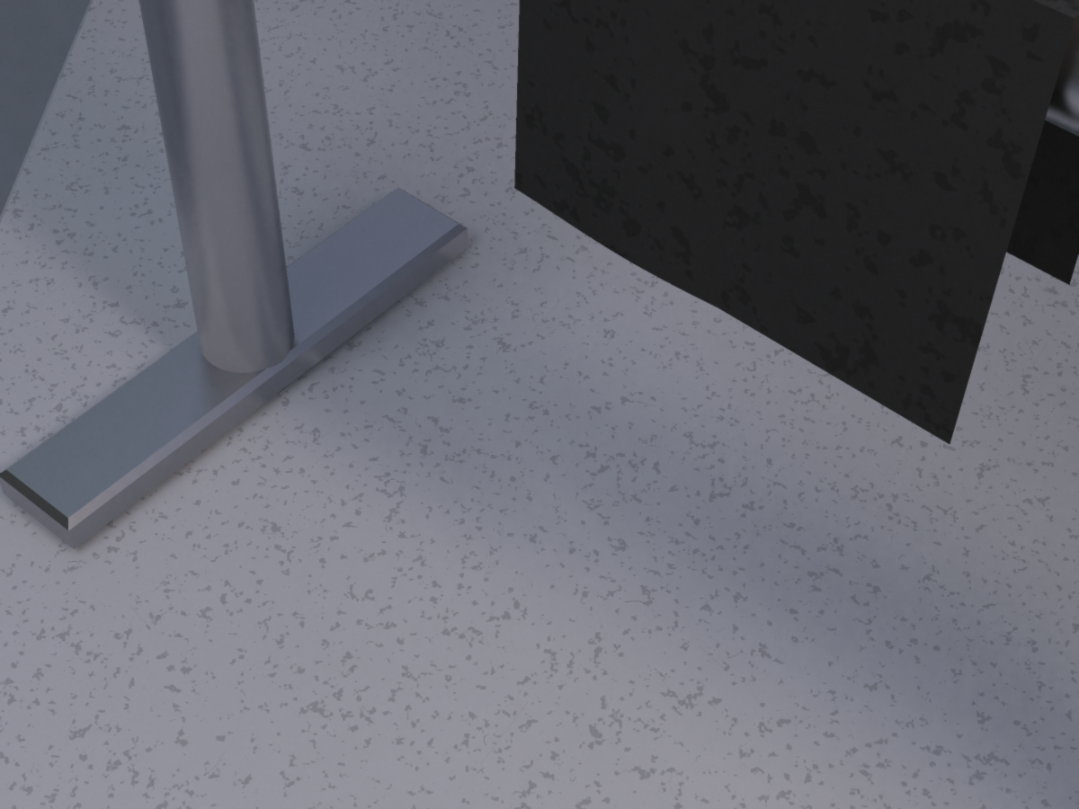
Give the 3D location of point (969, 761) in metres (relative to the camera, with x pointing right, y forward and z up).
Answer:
(0.107, 0.459, -0.089)

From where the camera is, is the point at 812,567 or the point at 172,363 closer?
the point at 812,567

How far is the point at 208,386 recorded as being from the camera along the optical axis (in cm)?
52.6

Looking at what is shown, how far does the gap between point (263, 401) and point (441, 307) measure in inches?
2.59

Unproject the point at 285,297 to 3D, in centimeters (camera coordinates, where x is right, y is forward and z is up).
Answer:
(-7.2, 52.2, 3.0)

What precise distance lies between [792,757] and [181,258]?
9.91 inches

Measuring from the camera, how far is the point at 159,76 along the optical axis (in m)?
0.457

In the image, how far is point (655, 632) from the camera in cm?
48.4

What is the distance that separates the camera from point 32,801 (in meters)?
0.448

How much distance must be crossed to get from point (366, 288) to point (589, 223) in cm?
19.9

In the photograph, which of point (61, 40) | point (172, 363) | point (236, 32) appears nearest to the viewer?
point (236, 32)

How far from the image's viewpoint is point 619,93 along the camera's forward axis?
1.111ft

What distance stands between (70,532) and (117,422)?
38 millimetres

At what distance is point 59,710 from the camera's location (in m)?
0.466

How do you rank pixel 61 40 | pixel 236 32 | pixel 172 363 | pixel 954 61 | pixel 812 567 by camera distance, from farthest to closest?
pixel 61 40 → pixel 172 363 → pixel 812 567 → pixel 236 32 → pixel 954 61

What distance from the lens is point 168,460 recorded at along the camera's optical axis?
51.2 centimetres

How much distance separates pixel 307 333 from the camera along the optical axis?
1.774ft

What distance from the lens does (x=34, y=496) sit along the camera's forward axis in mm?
498

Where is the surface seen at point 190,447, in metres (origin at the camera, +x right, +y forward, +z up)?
(-0.098, 0.517, -0.012)

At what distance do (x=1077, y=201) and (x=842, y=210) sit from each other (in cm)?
4.5

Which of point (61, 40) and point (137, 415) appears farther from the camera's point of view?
point (61, 40)

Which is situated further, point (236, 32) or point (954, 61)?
point (236, 32)

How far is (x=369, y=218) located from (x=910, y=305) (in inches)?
11.21
